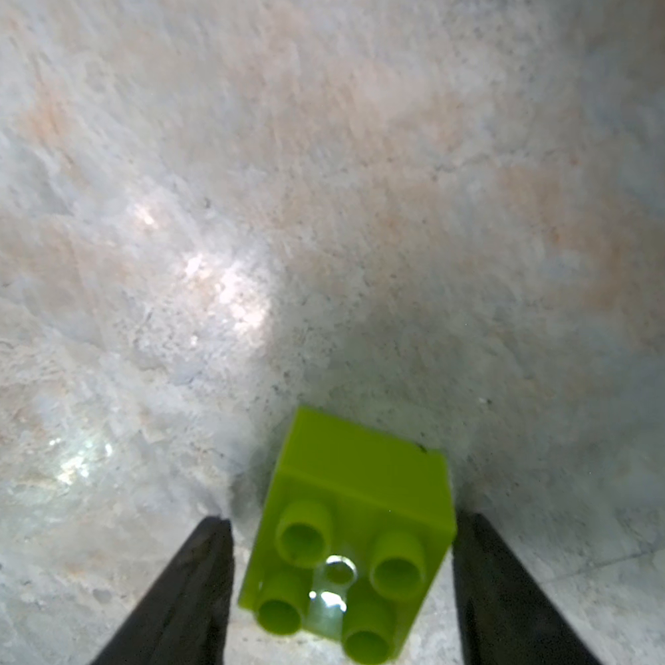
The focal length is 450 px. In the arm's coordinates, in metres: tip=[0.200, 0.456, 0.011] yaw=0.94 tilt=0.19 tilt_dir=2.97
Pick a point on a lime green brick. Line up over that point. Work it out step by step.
Lime green brick: pixel (356, 534)
Spot straight below the gripper: (337, 540)
Offset right in the image ≈ 0.004 m
Offset up in the image ≈ 0.014 m
Image right, in the arm's axes = (cos(yaw), sin(yaw)) = (cos(0.94), sin(0.94)) = (0.590, 0.808)
Image up, in the arm's axes = (-sin(yaw), cos(yaw)) = (-0.808, 0.590)
Move = offset right · image right + offset up · image up = 0.004 · (0.590, 0.808) + 0.014 · (-0.808, 0.590) = (-0.009, 0.011) m
New position = tip + move = (0.200, 0.456) + (-0.009, 0.011) = (0.191, 0.467) m
Distance to move = √((-0.009)² + 0.011²) = 0.014 m
Lined up already (within 0.02 m)? 0.014 < 0.02, so yes
